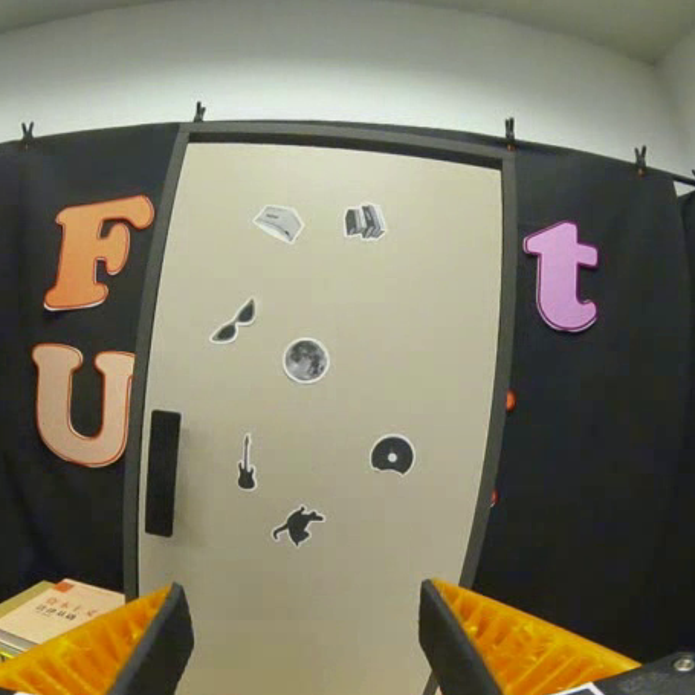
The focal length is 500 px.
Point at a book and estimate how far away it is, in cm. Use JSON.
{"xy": [54, 616], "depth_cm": 66.3}
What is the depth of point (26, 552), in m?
1.02
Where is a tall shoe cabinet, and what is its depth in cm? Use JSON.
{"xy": [326, 426], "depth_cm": 38.7}
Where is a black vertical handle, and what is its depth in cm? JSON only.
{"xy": [161, 471], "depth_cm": 39.2}
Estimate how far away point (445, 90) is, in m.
1.04
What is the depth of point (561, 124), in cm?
100.4
